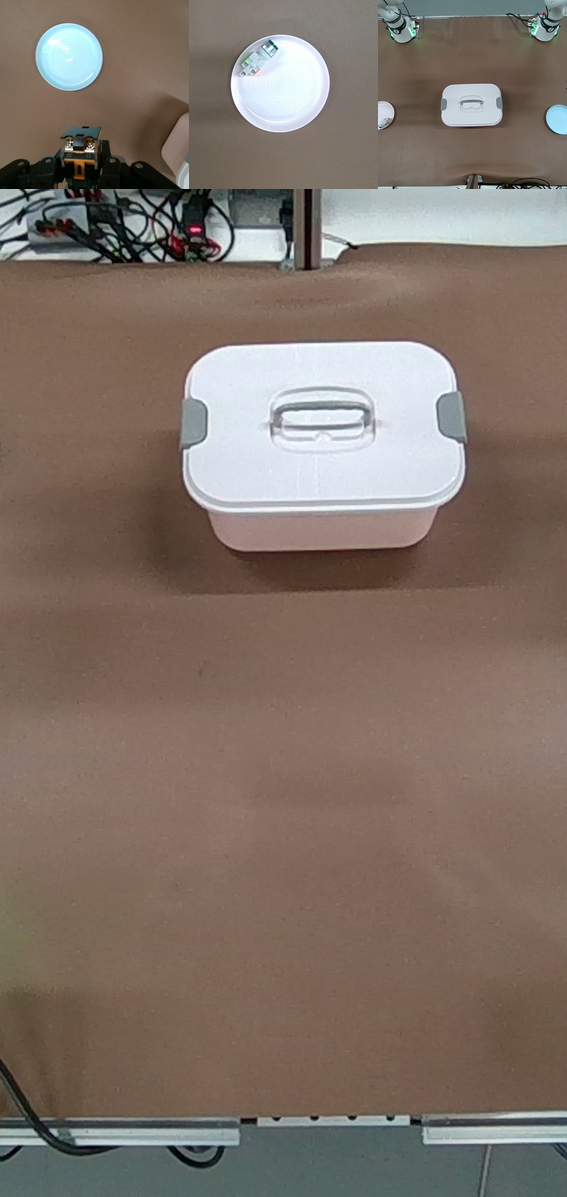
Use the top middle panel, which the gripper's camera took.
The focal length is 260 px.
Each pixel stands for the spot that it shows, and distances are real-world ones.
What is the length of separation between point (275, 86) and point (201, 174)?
0.793ft

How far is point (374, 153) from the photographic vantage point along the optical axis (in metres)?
0.546

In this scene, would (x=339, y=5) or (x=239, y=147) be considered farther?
(x=239, y=147)

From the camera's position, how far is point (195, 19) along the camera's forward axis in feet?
1.514

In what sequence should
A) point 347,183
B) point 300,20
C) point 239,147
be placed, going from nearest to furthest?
point 300,20 < point 239,147 < point 347,183

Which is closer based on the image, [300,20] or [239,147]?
[300,20]

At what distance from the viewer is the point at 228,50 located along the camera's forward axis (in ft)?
1.567

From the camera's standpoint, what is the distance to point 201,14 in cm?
46.1

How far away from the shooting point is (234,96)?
48.3 cm

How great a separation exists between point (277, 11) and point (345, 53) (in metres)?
0.149

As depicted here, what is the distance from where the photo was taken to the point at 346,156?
54.3 cm

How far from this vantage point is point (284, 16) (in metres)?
0.474

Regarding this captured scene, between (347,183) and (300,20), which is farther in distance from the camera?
(347,183)

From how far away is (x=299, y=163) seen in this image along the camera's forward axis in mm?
538

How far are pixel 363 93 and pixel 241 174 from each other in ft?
0.976

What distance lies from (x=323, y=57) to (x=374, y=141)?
206mm

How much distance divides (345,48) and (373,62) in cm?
6.2

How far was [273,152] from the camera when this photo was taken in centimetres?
52.8

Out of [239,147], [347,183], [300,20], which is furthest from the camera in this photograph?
[347,183]

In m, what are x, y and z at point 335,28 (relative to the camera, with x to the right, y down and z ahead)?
(0.094, -0.119, 0.486)

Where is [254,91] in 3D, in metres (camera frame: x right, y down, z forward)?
(-0.057, -0.005, 0.496)

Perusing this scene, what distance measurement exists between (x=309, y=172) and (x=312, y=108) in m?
0.144

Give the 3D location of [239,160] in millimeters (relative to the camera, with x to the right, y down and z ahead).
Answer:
(-90, 137, 526)
